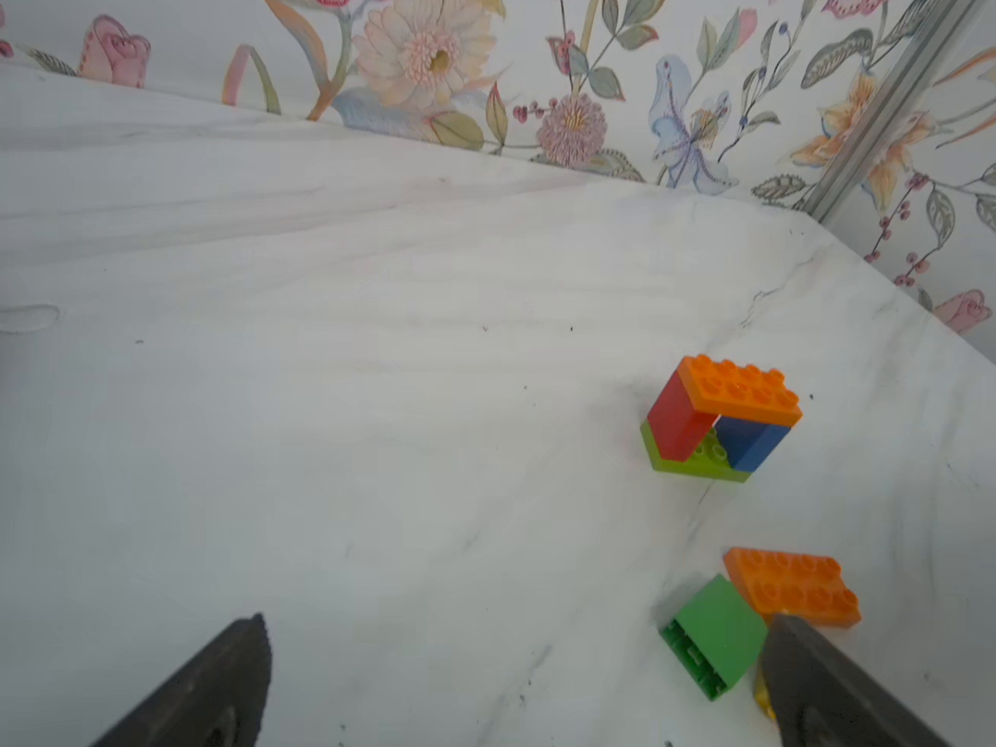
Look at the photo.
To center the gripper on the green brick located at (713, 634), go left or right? right
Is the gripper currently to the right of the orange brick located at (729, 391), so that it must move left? no
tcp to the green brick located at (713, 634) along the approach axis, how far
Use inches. 3.2
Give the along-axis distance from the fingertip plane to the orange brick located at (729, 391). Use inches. 6.9
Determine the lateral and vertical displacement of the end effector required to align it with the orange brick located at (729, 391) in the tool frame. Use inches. right by 4.4 / down by 2.0
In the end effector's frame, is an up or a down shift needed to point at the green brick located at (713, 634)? down
